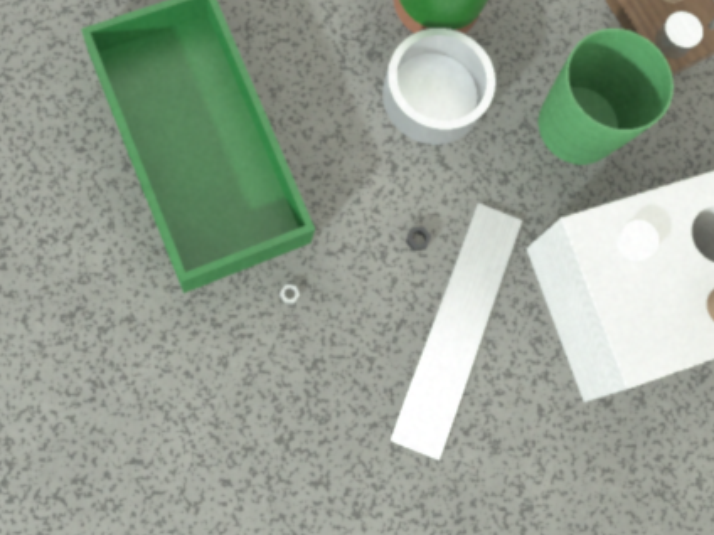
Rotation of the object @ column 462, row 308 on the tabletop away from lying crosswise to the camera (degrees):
69°
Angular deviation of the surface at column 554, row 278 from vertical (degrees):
0°
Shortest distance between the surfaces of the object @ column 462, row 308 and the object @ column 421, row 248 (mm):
19 mm
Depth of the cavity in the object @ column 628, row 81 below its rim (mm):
74 mm
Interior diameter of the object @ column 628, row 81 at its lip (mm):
59 mm
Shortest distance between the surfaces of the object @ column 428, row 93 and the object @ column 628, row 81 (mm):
33 mm
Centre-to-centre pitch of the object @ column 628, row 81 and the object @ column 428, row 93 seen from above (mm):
93 mm
